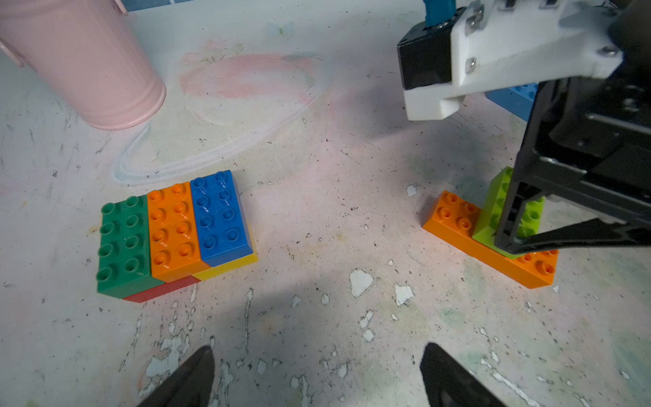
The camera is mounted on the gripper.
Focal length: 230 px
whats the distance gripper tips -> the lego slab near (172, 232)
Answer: My estimate: 5.1 inches.
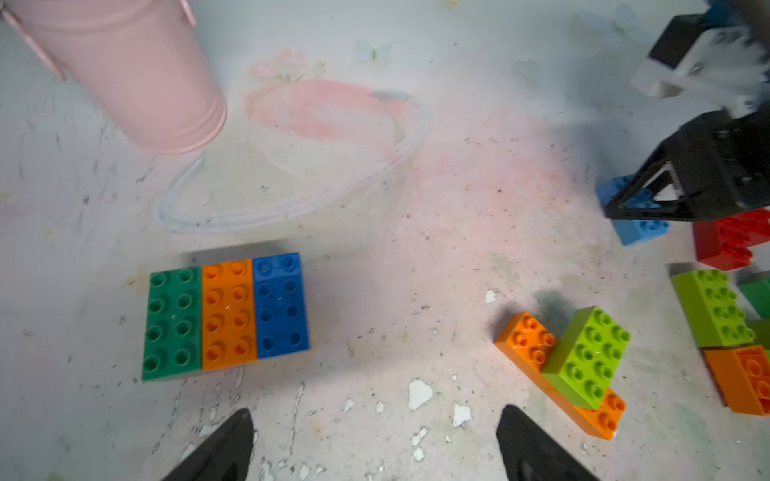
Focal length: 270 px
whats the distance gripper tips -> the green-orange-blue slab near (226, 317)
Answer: My estimate: 5.0 inches.
